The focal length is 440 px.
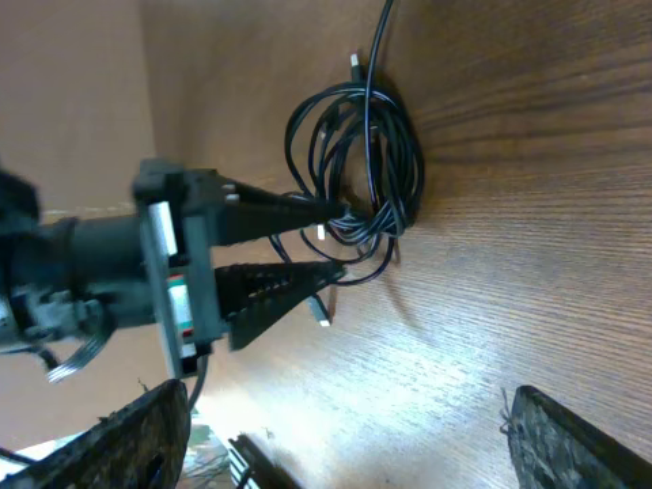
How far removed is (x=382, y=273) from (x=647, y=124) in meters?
0.18

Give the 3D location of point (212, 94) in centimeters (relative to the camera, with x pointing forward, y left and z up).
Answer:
(55.4, 13.9, 18.6)

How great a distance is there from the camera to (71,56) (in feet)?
2.62

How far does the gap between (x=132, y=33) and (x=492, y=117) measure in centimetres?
84.8

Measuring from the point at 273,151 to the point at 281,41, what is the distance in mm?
96

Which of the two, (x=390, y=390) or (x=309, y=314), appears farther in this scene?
(x=309, y=314)

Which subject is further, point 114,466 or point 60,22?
point 60,22

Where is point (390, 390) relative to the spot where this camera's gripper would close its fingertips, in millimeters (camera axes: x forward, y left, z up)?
(209, -39, -67)

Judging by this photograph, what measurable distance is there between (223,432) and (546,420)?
2.354 feet

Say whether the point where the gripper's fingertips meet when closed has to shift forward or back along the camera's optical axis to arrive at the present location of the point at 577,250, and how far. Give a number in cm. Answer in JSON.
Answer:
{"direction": "forward", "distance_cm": 8.2}

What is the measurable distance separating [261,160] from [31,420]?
0.69 m

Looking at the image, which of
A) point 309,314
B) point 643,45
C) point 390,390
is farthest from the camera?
point 309,314

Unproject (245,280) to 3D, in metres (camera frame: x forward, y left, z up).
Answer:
(0.254, 0.045, -0.020)

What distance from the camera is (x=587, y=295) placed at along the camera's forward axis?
176 millimetres

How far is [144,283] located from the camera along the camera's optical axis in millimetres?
202

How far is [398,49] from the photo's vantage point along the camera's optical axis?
25.6 cm

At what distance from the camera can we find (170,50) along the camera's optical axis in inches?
27.59

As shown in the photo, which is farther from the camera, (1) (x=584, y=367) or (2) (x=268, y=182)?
(2) (x=268, y=182)

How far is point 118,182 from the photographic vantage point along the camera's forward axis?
33.21 inches

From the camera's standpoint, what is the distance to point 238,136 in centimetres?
49.4

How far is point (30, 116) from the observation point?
30.48 inches

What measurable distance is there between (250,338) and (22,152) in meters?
0.75

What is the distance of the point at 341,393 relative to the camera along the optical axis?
364 mm

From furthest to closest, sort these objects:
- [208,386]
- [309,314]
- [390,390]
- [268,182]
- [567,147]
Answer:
[208,386]
[268,182]
[309,314]
[390,390]
[567,147]

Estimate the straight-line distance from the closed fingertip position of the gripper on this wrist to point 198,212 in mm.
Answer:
124

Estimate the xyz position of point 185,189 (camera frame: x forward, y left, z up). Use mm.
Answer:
(205, 64, 25)

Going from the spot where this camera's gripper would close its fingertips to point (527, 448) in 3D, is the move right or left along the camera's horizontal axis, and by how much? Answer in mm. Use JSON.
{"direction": "right", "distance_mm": 33}
